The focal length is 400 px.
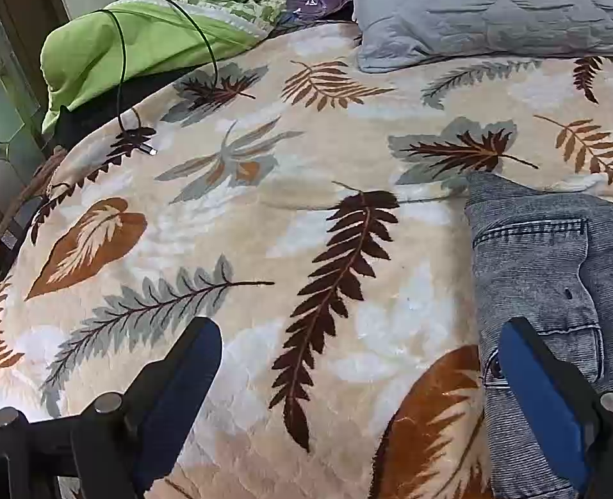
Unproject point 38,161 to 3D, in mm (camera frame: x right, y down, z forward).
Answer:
(-731, -212, 858)

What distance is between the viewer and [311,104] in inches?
18.74

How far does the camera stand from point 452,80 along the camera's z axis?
0.472 metres

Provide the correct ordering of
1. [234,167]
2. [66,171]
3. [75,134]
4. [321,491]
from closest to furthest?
1. [321,491]
2. [234,167]
3. [66,171]
4. [75,134]

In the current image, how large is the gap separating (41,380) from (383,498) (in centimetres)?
30.2

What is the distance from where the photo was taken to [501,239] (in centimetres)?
24.0

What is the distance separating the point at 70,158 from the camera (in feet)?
1.559

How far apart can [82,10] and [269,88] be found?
0.860 m

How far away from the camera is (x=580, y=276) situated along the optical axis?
0.676ft

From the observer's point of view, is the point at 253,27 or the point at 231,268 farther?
the point at 253,27

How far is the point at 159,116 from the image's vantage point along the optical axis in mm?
527

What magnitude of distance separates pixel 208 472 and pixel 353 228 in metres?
0.225

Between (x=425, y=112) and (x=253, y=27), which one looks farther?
(x=253, y=27)

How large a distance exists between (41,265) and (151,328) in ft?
0.662

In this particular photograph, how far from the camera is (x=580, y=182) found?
301mm

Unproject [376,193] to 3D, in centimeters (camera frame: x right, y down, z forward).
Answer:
(6.3, -5.0, 34.9)

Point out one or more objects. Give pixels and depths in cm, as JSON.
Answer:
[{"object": "blanket", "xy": [244, 224], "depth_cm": 34.8}, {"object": "jeans", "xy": [603, 288], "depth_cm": 19.4}]

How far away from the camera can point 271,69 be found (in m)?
0.567
